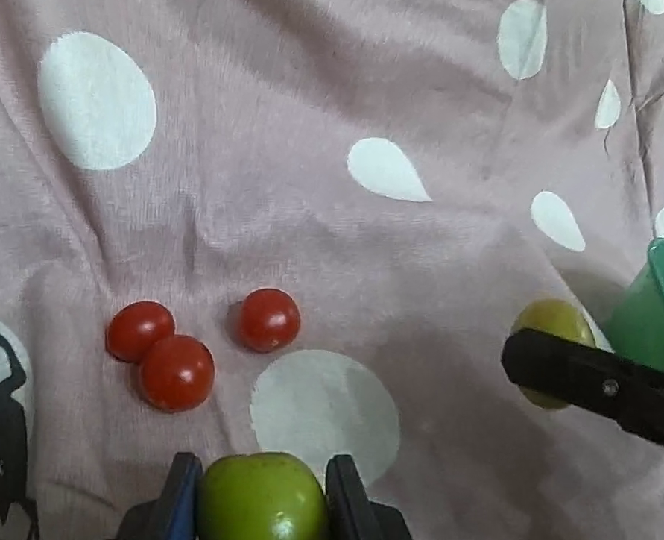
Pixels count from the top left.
> Is the distance from the camera to the point at [577, 528] greater than the distance to the point at [326, 135]? Write 1 for yes and 0 for no.
0
> How far into the scene is the point at [445, 104], counting from the camera?
33.0 cm
> Guess how far the point at [273, 330] is from the lens.
20.2 cm
> Looking at this photo, what's the depth of the point at [475, 538]?
16.9 cm
